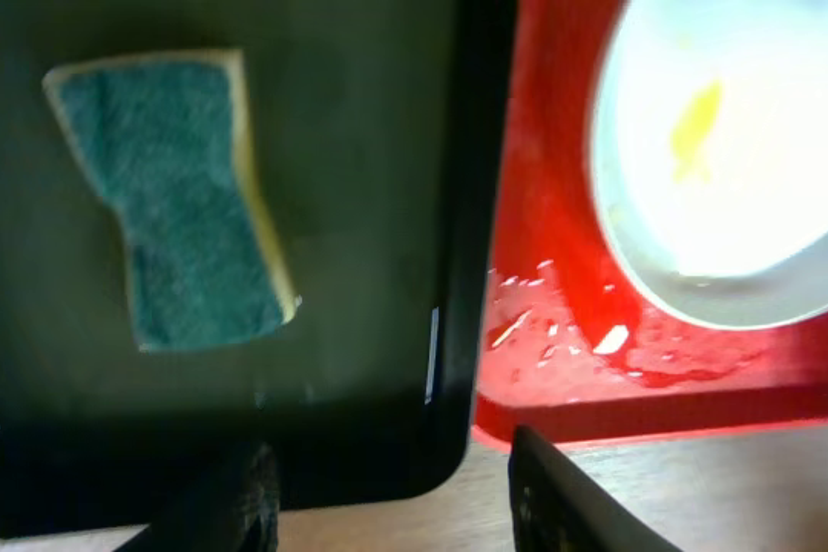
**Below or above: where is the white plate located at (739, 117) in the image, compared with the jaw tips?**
In the image, the white plate located at (739, 117) is above the jaw tips.

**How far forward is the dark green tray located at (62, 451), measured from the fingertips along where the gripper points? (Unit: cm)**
The dark green tray located at (62, 451) is 8.0 centimeters ahead.

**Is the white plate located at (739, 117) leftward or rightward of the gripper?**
From what I can see, right.

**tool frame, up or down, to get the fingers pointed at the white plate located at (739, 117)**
In the tool frame, pointing straight at the white plate located at (739, 117) requires the gripper to move up.

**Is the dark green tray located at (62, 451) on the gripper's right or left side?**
My answer: left.

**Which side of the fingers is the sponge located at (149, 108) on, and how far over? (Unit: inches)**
From here, 2.8 inches to the left.

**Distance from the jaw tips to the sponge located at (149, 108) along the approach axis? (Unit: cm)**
Around 7.7 centimeters forward.

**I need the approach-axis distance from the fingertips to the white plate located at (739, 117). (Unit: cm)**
Around 14.1 centimeters to go.

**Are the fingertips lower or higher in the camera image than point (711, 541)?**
The fingertips are higher in the camera image.

